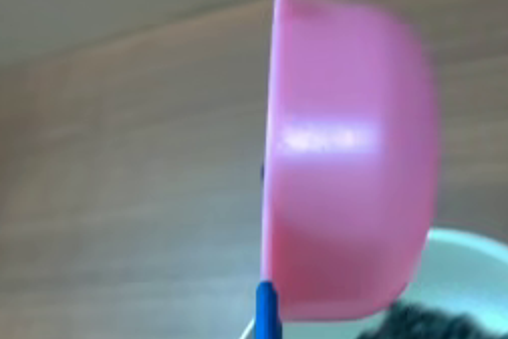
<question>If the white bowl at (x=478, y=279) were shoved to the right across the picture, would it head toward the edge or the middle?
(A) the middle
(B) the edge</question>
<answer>B</answer>
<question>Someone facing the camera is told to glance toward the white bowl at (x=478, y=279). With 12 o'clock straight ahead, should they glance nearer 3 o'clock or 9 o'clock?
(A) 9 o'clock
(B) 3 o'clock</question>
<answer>A</answer>
